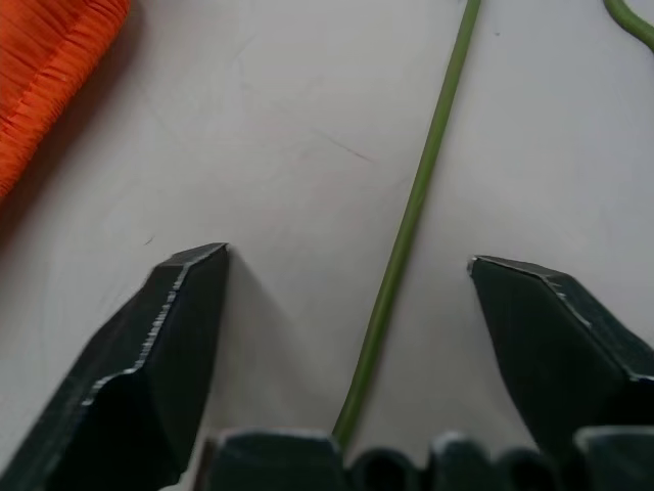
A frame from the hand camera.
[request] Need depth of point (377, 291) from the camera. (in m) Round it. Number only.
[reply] 0.10
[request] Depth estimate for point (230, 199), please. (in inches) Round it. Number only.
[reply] 4
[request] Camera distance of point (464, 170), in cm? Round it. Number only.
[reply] 11
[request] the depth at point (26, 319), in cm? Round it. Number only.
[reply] 10
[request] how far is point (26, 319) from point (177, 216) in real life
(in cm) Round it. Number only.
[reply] 5
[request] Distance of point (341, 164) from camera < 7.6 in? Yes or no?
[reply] Yes
